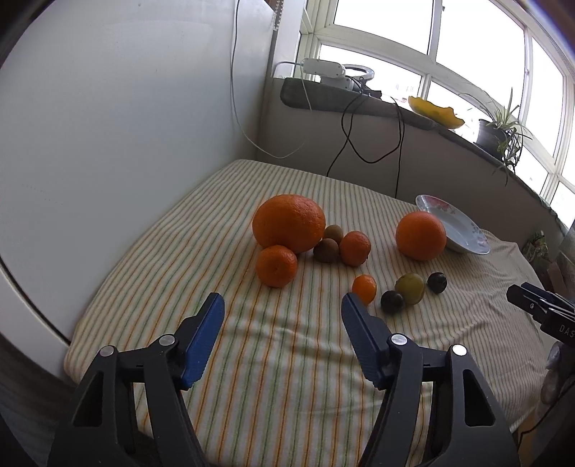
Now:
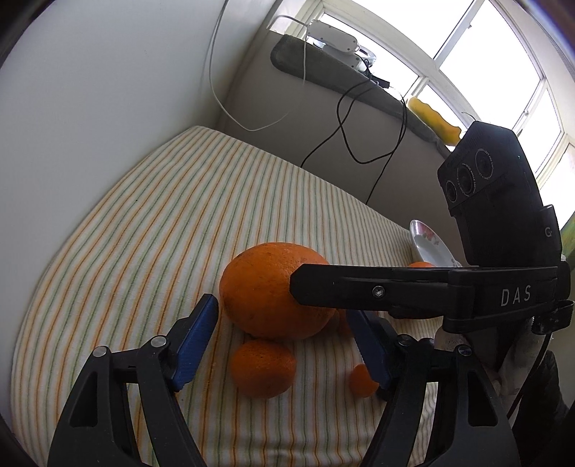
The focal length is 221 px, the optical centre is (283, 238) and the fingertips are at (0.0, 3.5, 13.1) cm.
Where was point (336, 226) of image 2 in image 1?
[347, 204]
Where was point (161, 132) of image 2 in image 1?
[214, 165]
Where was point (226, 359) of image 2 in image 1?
[255, 265]
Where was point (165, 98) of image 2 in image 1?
[212, 141]
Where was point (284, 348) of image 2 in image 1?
[291, 250]
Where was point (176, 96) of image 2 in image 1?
[219, 140]
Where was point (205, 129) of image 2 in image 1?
[244, 160]
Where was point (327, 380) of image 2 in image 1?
[331, 288]
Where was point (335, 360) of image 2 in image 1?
[339, 278]
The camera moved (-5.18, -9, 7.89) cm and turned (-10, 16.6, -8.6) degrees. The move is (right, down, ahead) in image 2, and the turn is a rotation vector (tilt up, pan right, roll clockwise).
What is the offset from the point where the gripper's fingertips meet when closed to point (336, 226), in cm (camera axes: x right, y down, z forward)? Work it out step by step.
In image 1: (347, 204)
Lens distortion: small
With the camera's turn undone = (347, 204) rotated by (10, -16.6, 8.6) degrees = (290, 171)
Disparity in y = 171 - 226 = -55 px
Pixels from centre = 171 - 238 = -67 px
Depth = (focal length · move down - pixels from centre · move ahead) / disparity = (221 · (-9) - (-67) · 7.89) / (-55) = (-1989 - (-528.63)) / (-55) = -1460.37 / (-55) = 26.6 cm
Right of the camera ≈ 6.6 cm
Down from the camera ≈ -1.5 cm
Offset = (right, down, depth) - fingertips = (6.6, -1.5, 26.6) - (0.0, 3.5, 13.1) = (6.6, -5.0, 13.5) cm
Is that point where the fingertips would close? no
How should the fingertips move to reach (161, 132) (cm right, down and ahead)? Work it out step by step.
In image 1: (214, 165)
Lens distortion: too large to triangulate
Depth by eye ≈ 21.0 cm
Right of the camera ≈ -14.3 cm
Down from the camera ≈ -12.5 cm
Offset = (right, down, depth) - fingertips = (-14.3, -12.5, 21.0) - (0.0, 3.5, 13.1) = (-14.3, -16.0, 7.9) cm
Is that point where the fingertips would close? no
